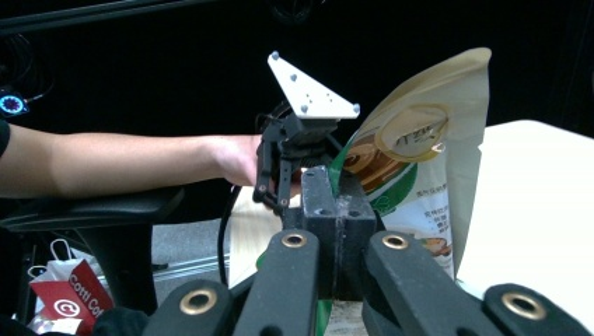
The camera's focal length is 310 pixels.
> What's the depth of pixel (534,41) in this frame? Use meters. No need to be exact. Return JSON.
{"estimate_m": 1.11}
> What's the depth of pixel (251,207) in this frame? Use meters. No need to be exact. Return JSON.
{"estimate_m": 0.46}
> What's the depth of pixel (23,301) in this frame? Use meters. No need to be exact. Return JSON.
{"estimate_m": 1.02}
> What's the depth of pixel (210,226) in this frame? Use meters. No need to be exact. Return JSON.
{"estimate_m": 1.52}
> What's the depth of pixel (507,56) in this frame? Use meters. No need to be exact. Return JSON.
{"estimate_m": 1.12}
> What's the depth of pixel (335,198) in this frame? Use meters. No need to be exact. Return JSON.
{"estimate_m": 0.09}
